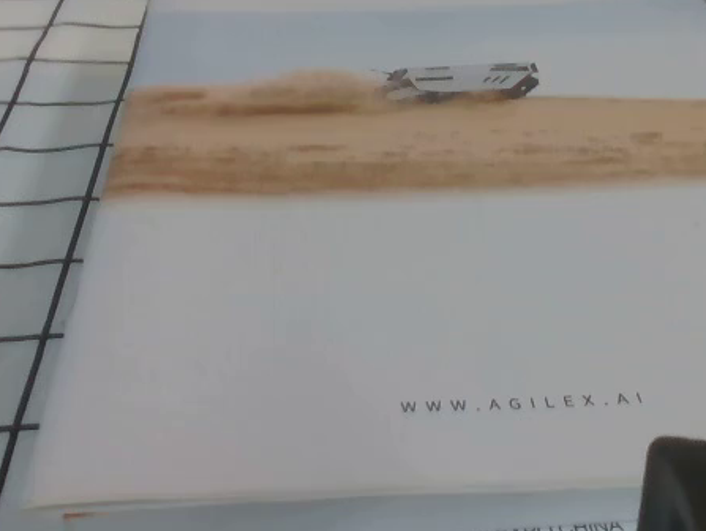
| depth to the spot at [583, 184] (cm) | 27.9 |
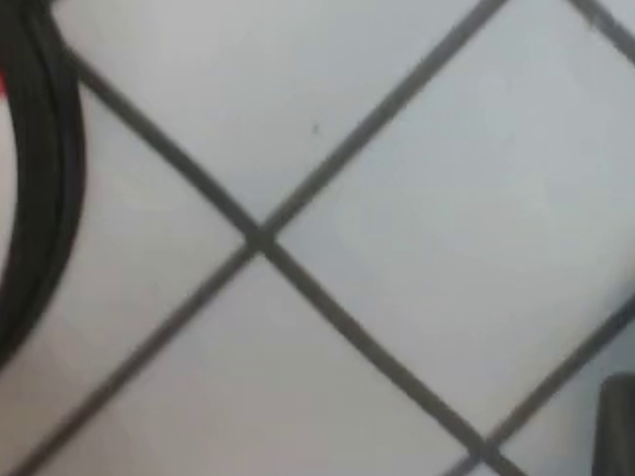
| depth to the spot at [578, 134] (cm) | 14.2 |
